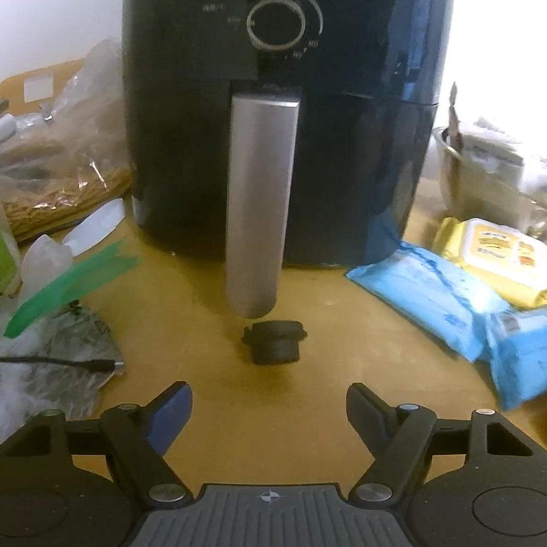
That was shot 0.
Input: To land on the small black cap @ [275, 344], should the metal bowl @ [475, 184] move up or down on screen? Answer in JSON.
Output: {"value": "down"}
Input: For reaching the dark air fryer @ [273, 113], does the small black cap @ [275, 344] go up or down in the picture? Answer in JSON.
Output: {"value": "up"}
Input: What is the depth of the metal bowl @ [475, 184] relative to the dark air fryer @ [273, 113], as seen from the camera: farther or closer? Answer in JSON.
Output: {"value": "farther"}
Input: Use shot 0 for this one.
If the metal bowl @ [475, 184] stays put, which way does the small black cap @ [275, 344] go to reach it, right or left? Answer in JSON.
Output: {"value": "right"}
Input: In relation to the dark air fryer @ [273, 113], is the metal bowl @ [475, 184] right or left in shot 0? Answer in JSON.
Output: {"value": "right"}
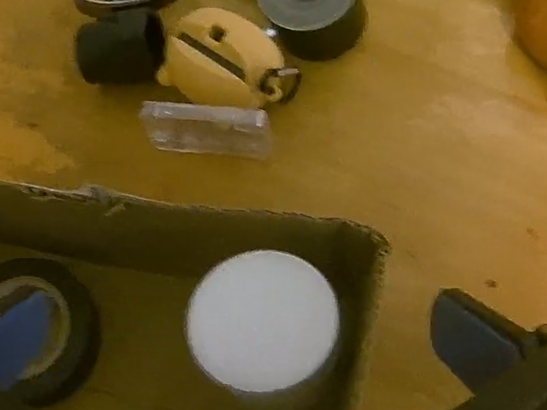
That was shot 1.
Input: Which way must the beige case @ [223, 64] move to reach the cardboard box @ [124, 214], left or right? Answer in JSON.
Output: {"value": "left"}
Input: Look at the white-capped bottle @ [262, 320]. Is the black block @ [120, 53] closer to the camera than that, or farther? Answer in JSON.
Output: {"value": "farther"}
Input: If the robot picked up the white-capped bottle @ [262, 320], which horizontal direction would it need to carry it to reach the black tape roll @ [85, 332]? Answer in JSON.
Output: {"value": "left"}
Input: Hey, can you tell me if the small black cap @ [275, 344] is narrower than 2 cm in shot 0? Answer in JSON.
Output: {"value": false}
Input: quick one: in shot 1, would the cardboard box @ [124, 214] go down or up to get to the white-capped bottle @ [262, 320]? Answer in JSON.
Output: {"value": "down"}
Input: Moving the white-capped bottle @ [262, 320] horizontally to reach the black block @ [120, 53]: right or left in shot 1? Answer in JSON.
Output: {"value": "left"}
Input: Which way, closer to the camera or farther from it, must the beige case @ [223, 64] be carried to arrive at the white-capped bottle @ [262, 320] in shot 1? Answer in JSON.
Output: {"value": "closer"}
